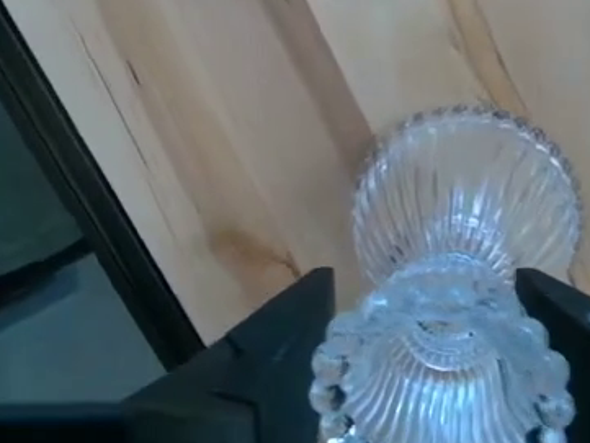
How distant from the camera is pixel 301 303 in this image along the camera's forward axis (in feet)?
0.28

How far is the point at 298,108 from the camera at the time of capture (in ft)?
0.53

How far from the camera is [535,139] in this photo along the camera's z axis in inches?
5.35

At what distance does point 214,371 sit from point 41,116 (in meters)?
0.16

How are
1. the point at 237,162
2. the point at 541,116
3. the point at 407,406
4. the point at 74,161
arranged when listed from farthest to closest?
1. the point at 74,161
2. the point at 237,162
3. the point at 541,116
4. the point at 407,406

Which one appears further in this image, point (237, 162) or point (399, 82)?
point (237, 162)

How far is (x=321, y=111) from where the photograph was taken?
0.16m

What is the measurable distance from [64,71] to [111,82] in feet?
0.06

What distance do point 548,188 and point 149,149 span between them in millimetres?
128

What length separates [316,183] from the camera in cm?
16.7

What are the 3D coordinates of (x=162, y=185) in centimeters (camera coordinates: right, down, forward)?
(-4.4, -1.2, 18.8)

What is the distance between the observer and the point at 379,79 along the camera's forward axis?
0.15 metres

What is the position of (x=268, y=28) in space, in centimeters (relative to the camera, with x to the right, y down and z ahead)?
(-0.7, -5.7, 15.6)

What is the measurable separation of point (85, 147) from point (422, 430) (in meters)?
0.15

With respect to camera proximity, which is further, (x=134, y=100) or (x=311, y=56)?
(x=134, y=100)

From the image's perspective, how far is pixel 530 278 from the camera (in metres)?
0.09

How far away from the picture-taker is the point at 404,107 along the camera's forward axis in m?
0.15
